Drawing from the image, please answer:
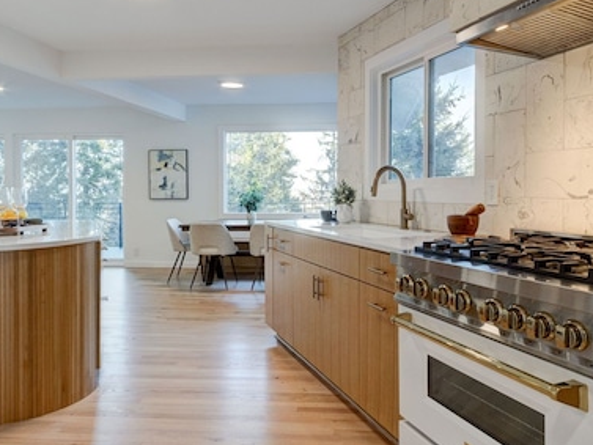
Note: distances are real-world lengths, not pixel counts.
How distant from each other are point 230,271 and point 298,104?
2556mm

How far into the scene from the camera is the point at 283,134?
23.3 ft

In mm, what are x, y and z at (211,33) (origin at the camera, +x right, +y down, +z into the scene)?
(-676, -1509, 3802)

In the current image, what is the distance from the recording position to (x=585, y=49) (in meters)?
1.76

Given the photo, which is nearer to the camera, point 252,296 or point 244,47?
point 244,47

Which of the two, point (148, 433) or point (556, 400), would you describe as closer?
point (556, 400)

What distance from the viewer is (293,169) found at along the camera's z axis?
713 cm

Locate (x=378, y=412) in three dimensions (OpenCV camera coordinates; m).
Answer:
(0.36, 0.83, 2.21)

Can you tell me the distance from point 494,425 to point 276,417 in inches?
53.2

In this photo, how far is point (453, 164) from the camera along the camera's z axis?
2.63 meters

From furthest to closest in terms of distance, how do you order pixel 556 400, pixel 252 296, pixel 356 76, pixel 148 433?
pixel 252 296
pixel 356 76
pixel 148 433
pixel 556 400

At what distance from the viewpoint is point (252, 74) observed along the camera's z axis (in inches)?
169

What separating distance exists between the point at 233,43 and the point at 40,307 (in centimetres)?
258

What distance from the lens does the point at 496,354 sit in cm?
141

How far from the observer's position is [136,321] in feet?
14.5

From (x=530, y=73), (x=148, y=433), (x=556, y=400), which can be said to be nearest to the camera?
(x=556, y=400)

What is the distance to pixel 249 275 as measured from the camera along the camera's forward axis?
676 centimetres

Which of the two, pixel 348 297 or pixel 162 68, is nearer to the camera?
pixel 348 297

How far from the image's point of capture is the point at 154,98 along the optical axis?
6.07 meters

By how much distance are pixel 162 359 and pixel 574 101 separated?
2.91 metres

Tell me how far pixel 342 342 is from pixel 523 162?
1234mm

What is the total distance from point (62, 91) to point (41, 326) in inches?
162

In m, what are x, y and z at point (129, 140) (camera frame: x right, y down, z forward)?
(-2.51, -1.25, 7.33)
